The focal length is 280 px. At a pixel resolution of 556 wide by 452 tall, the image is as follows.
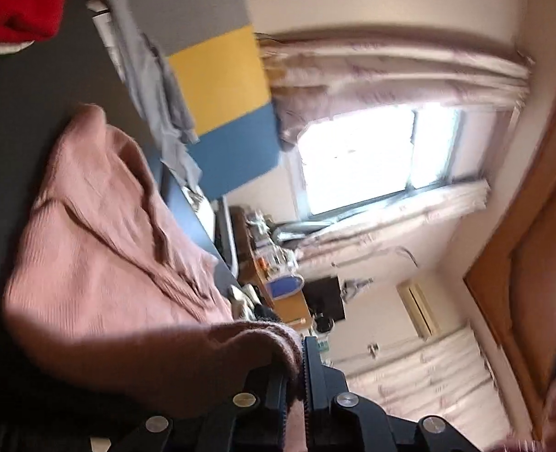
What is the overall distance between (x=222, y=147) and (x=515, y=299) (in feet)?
9.975

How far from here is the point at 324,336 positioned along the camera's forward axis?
2.852 metres

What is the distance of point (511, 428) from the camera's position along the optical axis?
1.933 metres

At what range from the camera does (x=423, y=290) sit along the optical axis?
321.7 cm

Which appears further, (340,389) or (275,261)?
(275,261)

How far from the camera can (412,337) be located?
295.4 cm

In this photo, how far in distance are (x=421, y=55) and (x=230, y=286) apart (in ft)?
4.820

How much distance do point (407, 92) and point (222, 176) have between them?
103.7cm

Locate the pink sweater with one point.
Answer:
(109, 269)

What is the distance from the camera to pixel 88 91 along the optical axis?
32.2 cm

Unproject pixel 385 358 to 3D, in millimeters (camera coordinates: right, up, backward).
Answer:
(1268, -1532, -2885)

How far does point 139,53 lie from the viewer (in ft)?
2.155

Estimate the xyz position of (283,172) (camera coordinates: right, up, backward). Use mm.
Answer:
(31, 340, -1756)

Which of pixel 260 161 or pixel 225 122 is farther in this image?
pixel 260 161

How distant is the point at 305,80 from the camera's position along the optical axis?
117.7 cm

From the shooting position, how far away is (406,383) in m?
2.645

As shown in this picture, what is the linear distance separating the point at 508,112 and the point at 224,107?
84.50 inches

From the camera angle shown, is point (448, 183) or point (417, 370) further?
point (417, 370)
